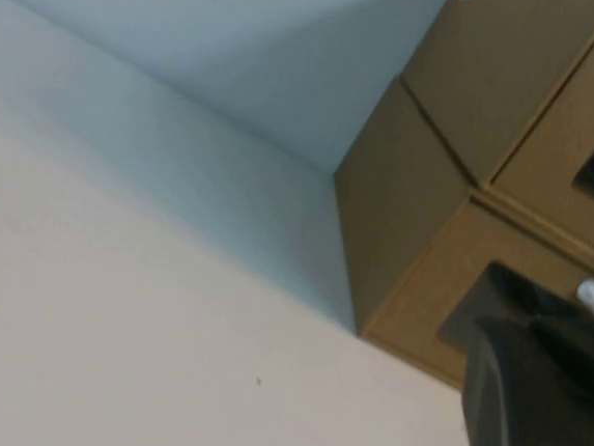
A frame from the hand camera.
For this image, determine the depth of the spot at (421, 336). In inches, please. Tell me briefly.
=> The spot at (421, 336) appears at a camera distance of 15.9 in.
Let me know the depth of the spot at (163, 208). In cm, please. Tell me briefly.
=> The distance between the lens and the spot at (163, 208) is 39.4 cm.
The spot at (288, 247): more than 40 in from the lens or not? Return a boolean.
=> False
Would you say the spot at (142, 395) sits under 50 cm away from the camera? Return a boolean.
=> True
